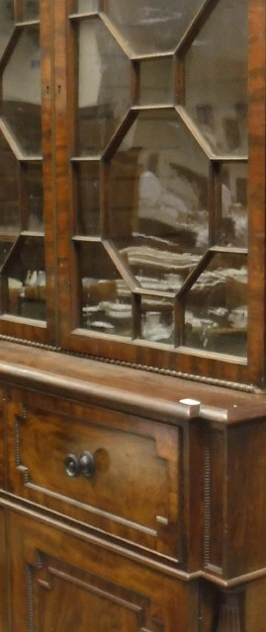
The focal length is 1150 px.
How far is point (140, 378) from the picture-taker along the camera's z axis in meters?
2.09

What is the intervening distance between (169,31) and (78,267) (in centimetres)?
52

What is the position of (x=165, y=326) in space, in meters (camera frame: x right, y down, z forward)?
(0.06, 0.02, 2.13)

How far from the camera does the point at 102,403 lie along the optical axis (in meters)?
2.04

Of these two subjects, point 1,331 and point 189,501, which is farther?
point 1,331

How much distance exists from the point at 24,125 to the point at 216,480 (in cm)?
97

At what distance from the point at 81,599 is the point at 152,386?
0.47 m

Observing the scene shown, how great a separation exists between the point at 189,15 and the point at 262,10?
7.6 inches

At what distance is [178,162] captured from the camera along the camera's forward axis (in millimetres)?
2072

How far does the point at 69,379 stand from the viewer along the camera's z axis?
6.98 feet

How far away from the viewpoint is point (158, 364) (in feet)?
6.99

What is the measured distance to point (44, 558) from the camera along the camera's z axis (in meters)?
2.29

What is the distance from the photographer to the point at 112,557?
6.83ft

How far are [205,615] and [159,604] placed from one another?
0.09 m

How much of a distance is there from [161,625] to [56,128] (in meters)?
1.00

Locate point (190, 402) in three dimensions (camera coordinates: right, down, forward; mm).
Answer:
(93, 141, 1864)

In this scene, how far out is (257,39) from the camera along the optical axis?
1864 millimetres

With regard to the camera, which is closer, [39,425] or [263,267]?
[263,267]

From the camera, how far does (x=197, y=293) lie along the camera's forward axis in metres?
2.05

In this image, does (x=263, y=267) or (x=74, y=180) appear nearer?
(x=263, y=267)

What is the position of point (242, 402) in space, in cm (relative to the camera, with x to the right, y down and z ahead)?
(18, 14, 190)
